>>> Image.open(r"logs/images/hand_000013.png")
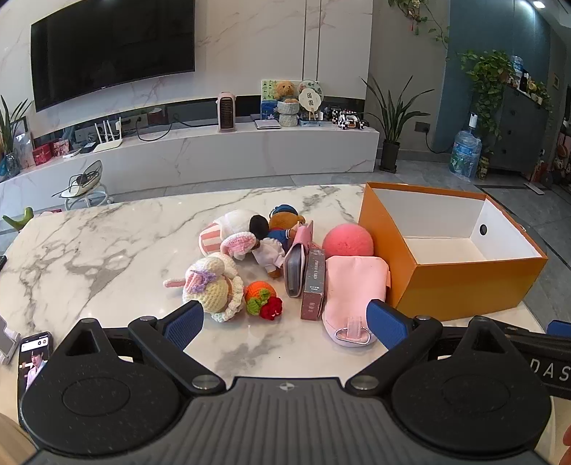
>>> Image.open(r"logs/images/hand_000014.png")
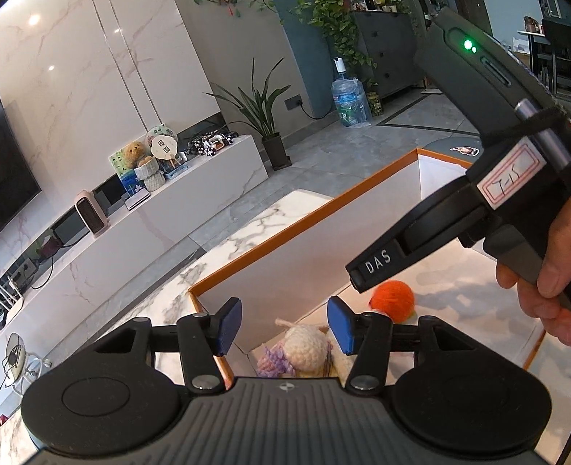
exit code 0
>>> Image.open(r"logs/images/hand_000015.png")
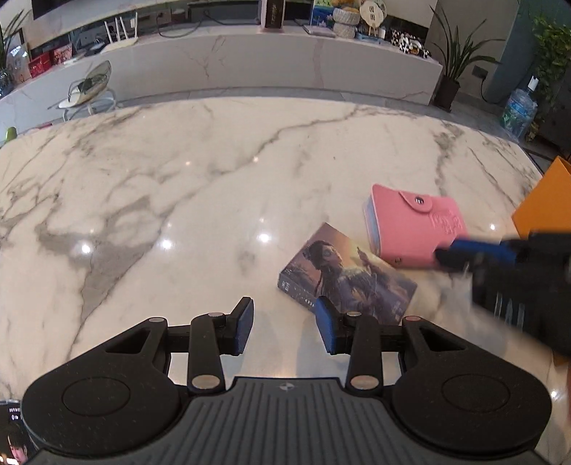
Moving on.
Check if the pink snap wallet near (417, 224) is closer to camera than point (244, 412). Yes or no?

no

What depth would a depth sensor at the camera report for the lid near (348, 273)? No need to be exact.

7 inches

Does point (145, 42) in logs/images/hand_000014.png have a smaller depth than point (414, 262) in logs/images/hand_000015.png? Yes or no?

no

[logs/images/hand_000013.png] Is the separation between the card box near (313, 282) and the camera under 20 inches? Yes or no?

yes

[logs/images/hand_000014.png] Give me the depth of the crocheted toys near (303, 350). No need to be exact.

7 inches

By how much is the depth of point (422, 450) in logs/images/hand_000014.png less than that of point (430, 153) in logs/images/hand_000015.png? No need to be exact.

12 inches

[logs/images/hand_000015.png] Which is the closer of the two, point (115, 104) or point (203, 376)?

point (203, 376)

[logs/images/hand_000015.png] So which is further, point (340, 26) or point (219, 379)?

point (340, 26)

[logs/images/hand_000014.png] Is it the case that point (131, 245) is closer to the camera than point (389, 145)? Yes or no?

yes

